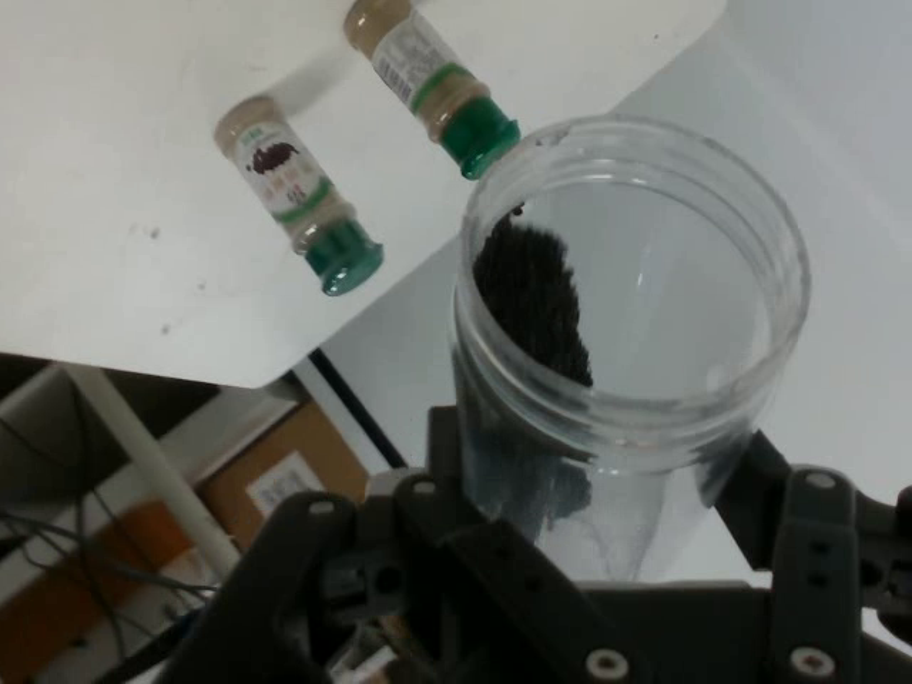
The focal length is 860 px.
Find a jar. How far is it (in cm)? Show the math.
Location: (254, 136)
Edges: (236, 107), (361, 281)
Size in the image = √((361 − 236)² + (281 − 107)²) = 214 px
Physical size ≈ 10.6 cm
Depth = focal length × physical size / size in the image = 860 × 10.6 / 214 = 42.6 cm
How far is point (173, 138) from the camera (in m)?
0.418
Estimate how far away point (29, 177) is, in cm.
37.2
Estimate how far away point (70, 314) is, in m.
0.492
